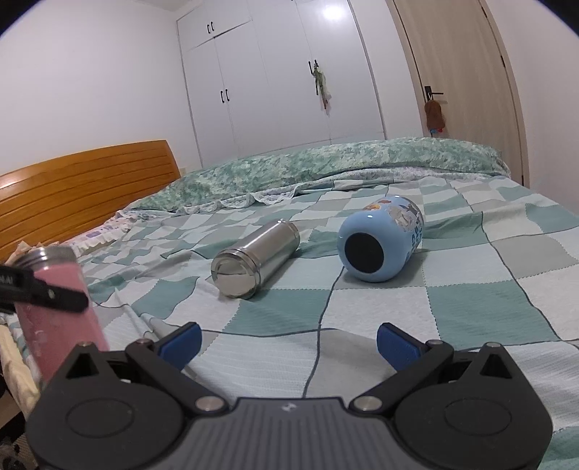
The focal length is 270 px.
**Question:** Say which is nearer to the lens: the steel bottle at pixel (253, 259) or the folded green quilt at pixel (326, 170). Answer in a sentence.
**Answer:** The steel bottle is closest.

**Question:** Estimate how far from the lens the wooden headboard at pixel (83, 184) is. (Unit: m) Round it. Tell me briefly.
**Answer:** Estimated at 1.24 metres.

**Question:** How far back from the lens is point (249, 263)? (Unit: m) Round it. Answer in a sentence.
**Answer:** It's about 0.29 metres away.

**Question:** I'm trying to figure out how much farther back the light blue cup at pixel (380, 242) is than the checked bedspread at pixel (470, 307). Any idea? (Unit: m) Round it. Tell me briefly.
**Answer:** 0.07 metres farther.

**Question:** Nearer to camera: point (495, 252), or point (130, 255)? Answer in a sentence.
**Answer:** Point (495, 252) is the nearer one.

